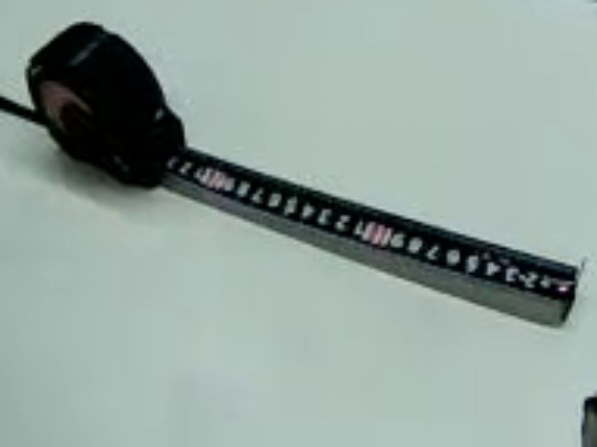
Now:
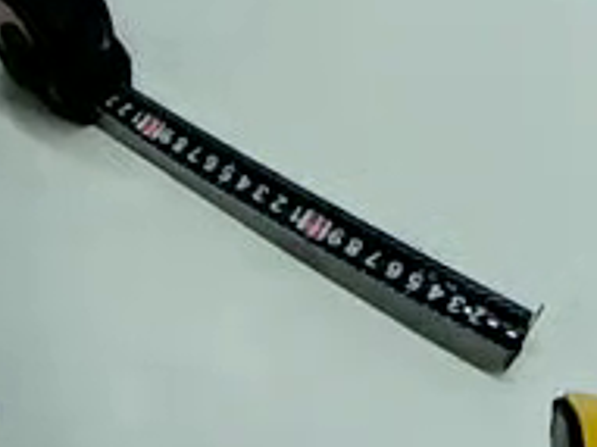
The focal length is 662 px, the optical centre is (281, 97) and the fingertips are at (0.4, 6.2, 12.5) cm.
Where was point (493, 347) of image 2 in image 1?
[550, 303]
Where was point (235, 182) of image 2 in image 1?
[300, 212]
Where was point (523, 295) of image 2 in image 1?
[566, 257]
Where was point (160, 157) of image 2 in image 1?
[227, 203]
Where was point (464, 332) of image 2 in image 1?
[521, 296]
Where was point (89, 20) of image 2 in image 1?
[143, 93]
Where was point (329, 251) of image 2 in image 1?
[394, 253]
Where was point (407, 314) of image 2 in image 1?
[469, 291]
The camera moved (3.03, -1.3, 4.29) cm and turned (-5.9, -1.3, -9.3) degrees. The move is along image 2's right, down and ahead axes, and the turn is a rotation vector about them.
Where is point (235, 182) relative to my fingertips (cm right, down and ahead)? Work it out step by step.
In image 1: (300, 212)
Lens distortion: small
Corrected for the turn = (300, 212) rotated by (5.9, 1.3, 9.3) degrees = (302, 146)
Parallax in x = 302 - 235 = 67 px
Pixels from centre = 302 - 281 = 21 px
Depth = (focal length * move right - pixels from centre * move ahead) / parallax = (662 * 3.03 - 21 * 4.29) / 67 = (2005.86 - 90.09) / 67 = 1915.77 / 67 = 28.6 cm
Right of the camera = (x - centre x) * depth / focal length = (235 - 281) * 28.6 / 662 = -2.0 cm
Down from the camera = (y - centre y) * depth / focal length = (182 - 97) * 28.6 / 662 = 3.7 cm
Offset = (right, down, depth) - fingertips = (-2.0, 3.7, 28.6) - (0.4, 6.2, 12.5) = (-2.4, -2.5, 16.1) cm
If I closed now, would that point be between the fingertips? no
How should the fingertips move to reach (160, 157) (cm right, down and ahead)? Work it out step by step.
In image 1: (227, 203)
Lens distortion: small
Corrected for the turn = (227, 203) rotated by (5.9, 1.3, 9.3) degrees = (232, 125)
Parallax in x = 232 - 160 = 72 px
Pixels from centre = 232 - 281 = -49 px
Depth = (focal length * move right - pixels from centre * move ahead) / parallax = (662 * 3.03 - (-49) * 4.29) / 72 = (2005.86 - (-210.21)) / 72 = 2216.07 / 72 = 30.8 cm
Right of the camera = (x - centre x) * depth / focal length = (160 - 281) * 30.8 / 662 = -5.6 cm
Down from the camera = (y - centre y) * depth / focal length = (157 - 97) * 30.8 / 662 = 2.8 cm
Offset = (right, down, depth) - fingertips = (-5.6, 2.8, 30.8) - (0.4, 6.2, 12.5) = (-6.0, -3.4, 18.3) cm
If I closed now, would that point be between the fingertips? no
